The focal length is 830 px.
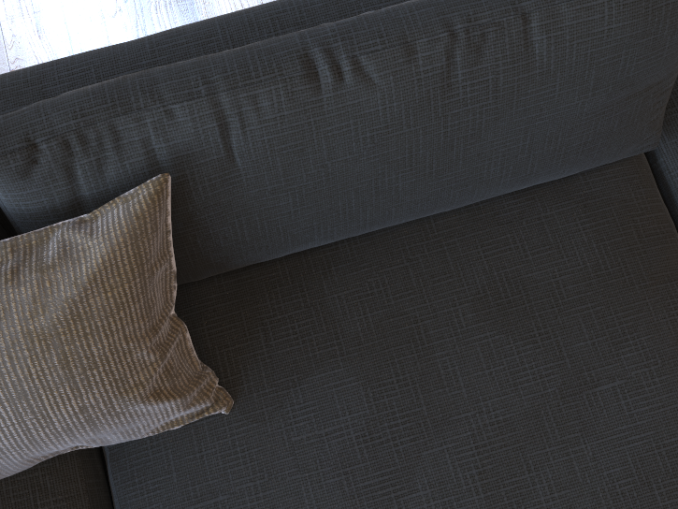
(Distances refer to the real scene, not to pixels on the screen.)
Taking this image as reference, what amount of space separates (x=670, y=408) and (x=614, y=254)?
0.78 ft

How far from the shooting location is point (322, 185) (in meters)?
1.11

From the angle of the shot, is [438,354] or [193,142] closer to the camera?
[193,142]

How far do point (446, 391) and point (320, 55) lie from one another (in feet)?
1.67

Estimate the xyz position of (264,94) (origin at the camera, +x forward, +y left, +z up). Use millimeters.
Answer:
(1010, 91, 195)

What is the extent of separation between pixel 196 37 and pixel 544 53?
0.46 metres

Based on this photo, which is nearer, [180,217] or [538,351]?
[180,217]

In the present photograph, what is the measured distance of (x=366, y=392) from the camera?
120 cm

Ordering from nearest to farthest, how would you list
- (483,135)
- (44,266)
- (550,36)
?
(44,266) → (550,36) → (483,135)

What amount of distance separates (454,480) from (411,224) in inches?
15.2

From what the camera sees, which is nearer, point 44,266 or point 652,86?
point 44,266

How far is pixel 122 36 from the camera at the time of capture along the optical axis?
1.79 meters

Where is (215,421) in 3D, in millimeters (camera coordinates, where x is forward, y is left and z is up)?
(1189, 179, -242)

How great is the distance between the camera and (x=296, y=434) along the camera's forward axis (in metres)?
1.18

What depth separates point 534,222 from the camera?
129cm

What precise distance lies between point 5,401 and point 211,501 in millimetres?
324

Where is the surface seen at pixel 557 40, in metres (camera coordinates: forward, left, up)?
(1.06, -0.27, 0.27)

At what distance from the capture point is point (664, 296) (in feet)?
4.16

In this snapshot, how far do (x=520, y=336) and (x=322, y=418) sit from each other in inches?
12.4

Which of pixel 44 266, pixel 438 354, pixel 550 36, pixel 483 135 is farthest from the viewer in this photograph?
pixel 438 354

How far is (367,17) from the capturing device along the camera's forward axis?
1040 mm

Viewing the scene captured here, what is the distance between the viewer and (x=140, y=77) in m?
1.01

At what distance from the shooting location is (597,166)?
1.30 meters
